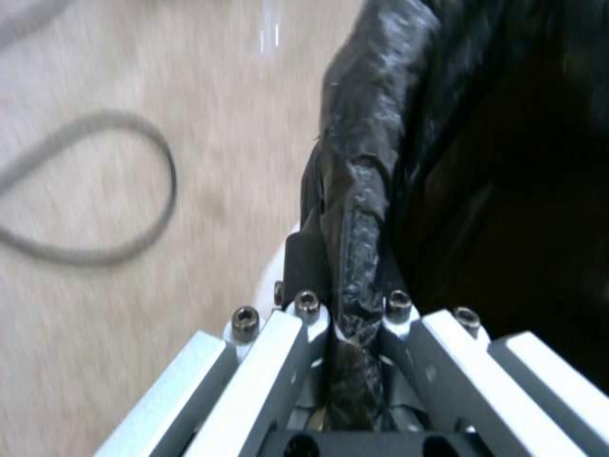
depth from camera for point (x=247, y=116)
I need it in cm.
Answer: About 55.3 cm
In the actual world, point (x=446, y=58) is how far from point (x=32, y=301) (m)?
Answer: About 0.476 m
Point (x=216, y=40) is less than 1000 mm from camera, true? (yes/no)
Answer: Yes
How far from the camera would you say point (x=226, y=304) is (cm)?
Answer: About 41.3 cm
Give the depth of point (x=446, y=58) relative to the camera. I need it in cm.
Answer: About 13.0 cm
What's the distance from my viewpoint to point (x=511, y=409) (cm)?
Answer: About 6.1 cm
